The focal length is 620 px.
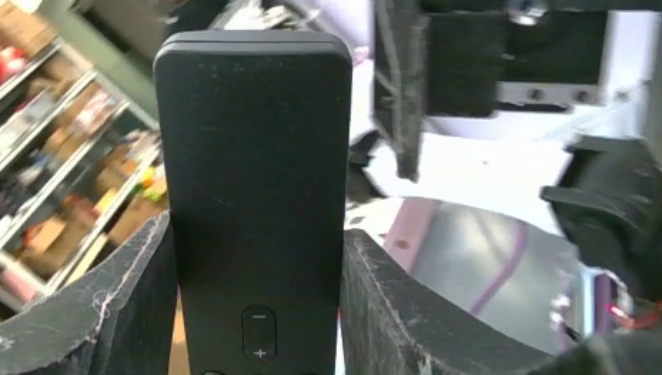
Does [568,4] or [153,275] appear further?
[568,4]

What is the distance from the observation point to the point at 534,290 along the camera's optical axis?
2.186 feet

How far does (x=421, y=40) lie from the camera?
0.26 meters

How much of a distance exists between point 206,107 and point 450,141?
19.33 inches

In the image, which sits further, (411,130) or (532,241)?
(532,241)

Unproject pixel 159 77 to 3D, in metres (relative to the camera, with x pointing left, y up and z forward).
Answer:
(0.033, 0.021, 0.115)

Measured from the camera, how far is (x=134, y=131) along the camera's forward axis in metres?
4.30

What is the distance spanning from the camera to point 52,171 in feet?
12.08

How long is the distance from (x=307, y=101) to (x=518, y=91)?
210mm

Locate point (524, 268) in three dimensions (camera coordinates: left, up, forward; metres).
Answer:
(-0.209, -0.088, 0.700)

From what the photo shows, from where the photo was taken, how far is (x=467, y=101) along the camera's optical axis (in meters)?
0.31

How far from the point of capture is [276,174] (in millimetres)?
126

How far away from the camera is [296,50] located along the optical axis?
0.376 feet

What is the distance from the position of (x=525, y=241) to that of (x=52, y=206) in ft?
11.31

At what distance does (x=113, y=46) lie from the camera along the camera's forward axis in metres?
4.83

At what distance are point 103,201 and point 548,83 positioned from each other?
391.6 centimetres

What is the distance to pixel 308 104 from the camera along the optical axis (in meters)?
0.12

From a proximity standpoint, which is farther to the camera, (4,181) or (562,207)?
(4,181)

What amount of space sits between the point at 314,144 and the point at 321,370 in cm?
6.1

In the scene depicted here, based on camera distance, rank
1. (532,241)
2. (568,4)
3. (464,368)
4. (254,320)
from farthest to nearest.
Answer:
1. (532,241)
2. (568,4)
3. (254,320)
4. (464,368)

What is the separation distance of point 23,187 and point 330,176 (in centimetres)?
390.8

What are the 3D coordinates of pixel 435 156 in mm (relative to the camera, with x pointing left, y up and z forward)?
(-96, 30, 584)

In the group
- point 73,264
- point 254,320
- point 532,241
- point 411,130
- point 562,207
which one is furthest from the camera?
point 73,264
